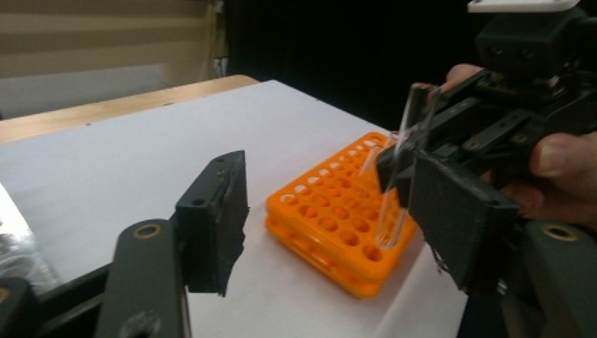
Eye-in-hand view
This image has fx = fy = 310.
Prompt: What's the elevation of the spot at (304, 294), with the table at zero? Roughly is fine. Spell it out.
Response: Zero centimetres.

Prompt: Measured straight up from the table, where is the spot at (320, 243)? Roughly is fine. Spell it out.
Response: Four centimetres.

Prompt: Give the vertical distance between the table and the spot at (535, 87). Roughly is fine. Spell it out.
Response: Twenty centimetres.

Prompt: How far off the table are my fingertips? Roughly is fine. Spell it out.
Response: Seventeen centimetres.

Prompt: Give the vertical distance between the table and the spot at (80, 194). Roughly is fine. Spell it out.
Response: Zero centimetres.

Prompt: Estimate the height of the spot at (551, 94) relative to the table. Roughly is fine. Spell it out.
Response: Twenty centimetres.

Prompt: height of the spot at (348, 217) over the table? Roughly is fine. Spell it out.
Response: Five centimetres.

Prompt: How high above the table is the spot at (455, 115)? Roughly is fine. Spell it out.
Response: Seventeen centimetres.

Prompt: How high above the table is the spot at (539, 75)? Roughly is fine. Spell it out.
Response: Twenty-one centimetres.

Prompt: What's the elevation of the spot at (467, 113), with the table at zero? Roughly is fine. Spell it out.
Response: Seventeen centimetres.

